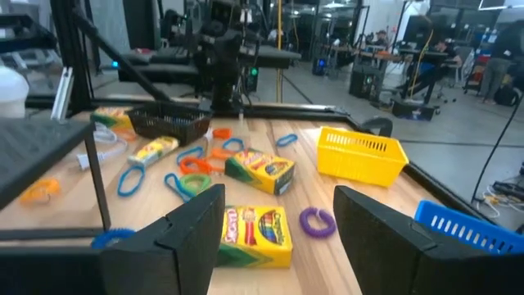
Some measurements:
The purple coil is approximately 4.8 centimeters in width.
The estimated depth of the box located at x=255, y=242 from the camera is 27.9 centimeters.
